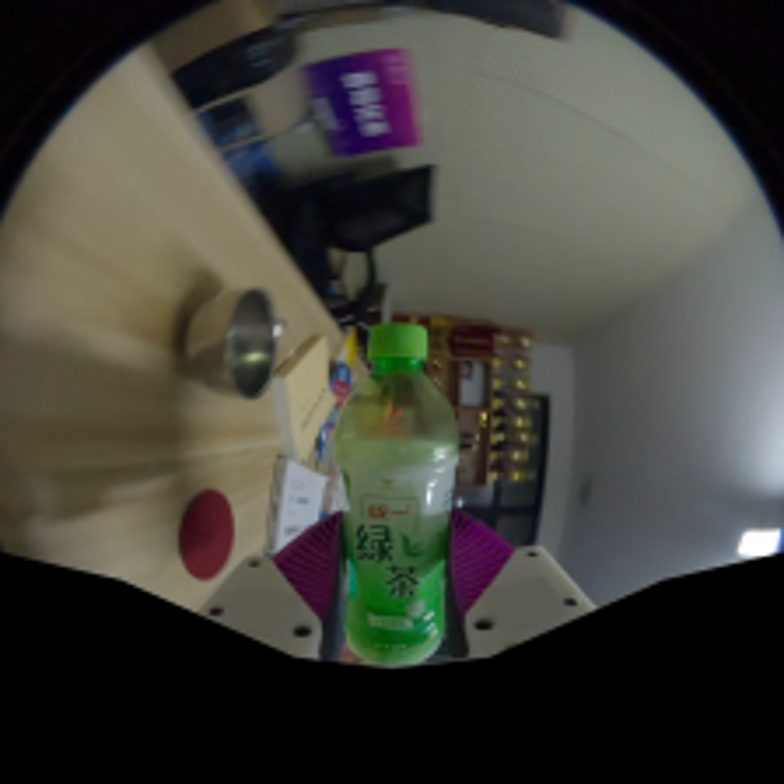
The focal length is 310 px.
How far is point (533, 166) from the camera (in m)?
1.07
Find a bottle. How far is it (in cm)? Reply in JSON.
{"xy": [397, 491], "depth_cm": 10.7}
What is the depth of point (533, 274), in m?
2.13
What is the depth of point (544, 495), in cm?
343.8
